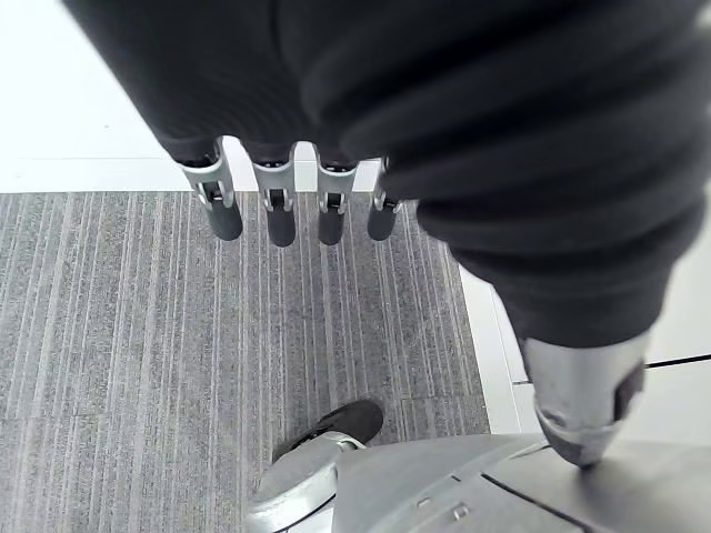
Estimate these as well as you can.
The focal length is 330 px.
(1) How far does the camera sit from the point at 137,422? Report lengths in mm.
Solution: 538 mm
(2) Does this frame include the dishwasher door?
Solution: No
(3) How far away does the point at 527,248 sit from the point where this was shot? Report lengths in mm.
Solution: 61 mm
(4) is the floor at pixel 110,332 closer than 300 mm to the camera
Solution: No
